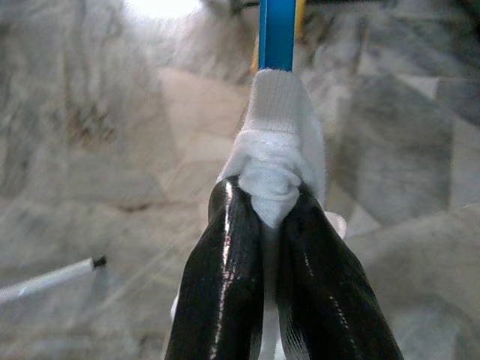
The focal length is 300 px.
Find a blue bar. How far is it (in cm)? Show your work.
Pixel: (277, 13)
Edges: (259, 34), (293, 35)
Size in pixels = sqrt((293 - 259)^2 + (35 - 34)^2) = 34 px
Physical size ≈ 1.2 cm
Depth = focal length * physical size / size in pixels = 300 * 1.2 / 34 = 10.6 cm
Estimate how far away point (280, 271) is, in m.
0.07
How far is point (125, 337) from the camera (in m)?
0.66
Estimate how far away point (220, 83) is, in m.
0.97
